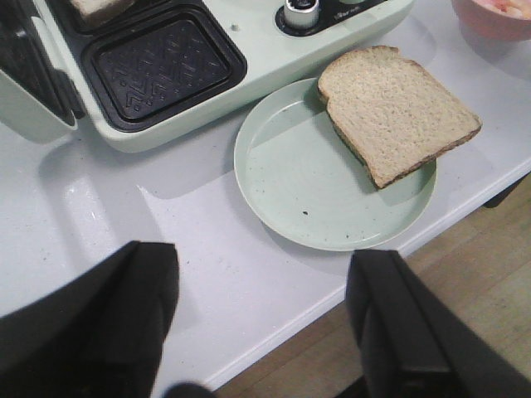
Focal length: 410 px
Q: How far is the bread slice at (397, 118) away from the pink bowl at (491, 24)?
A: Approximately 15 centimetres.
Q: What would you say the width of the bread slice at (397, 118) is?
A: Approximately 11 centimetres.
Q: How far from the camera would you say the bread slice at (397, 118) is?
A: Approximately 38 centimetres.
